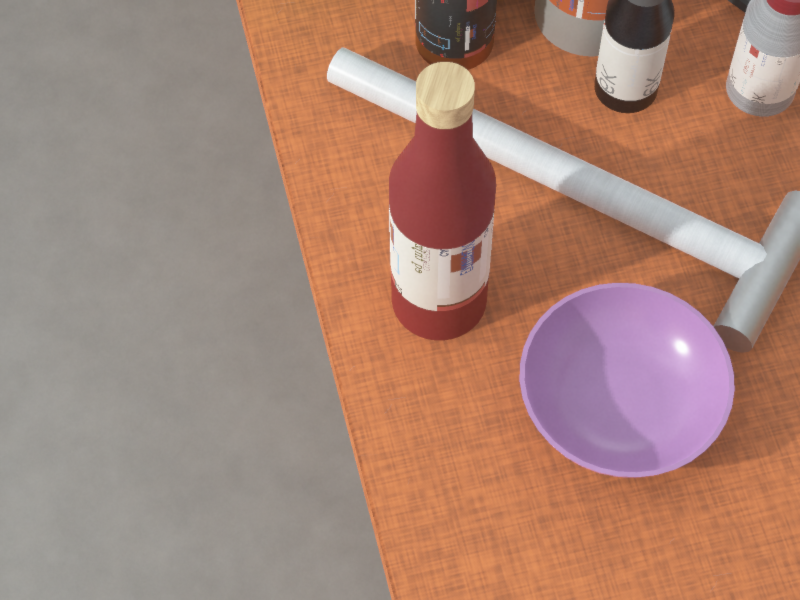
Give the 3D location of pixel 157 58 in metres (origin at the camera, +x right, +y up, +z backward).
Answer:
(-0.293, 0.291, -2.050)

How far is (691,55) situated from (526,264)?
200 millimetres

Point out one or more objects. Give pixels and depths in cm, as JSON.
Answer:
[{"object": "bowl", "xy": [626, 380], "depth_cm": 103.6}, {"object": "hammer", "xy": [618, 202], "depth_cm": 107.3}]

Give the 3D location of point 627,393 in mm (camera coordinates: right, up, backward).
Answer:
(138, -57, -1032)

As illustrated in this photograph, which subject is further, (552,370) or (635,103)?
(635,103)

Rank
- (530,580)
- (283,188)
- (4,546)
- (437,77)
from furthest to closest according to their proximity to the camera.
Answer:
(283,188)
(4,546)
(530,580)
(437,77)

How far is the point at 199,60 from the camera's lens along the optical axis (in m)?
2.049

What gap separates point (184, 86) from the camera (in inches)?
79.97

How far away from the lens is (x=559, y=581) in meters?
0.982

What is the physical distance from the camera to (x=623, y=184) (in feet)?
3.534

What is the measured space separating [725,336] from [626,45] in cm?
19.3

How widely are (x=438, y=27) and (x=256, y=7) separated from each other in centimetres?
14.3

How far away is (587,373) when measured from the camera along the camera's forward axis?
3.408ft

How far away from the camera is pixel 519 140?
43.00 inches

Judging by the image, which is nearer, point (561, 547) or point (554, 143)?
point (561, 547)

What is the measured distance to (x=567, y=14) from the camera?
112.2 cm

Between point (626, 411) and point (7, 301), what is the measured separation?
3.431ft

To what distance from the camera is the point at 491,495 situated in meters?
1.006
